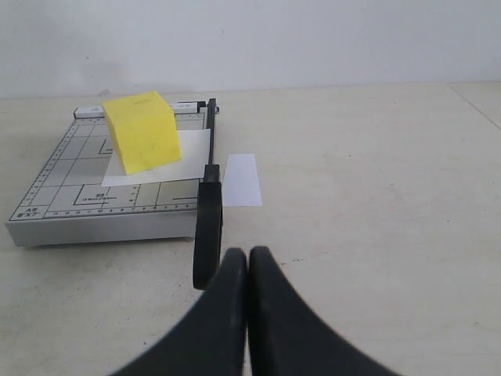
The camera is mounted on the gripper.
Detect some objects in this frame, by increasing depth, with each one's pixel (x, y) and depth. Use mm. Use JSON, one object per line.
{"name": "paper cutter", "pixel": [66, 202], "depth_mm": 374}
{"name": "yellow cube", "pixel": [142, 128], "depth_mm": 389}
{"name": "white paper sheet", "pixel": [240, 185], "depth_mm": 451}
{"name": "white paper sheet", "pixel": [194, 144], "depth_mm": 457}

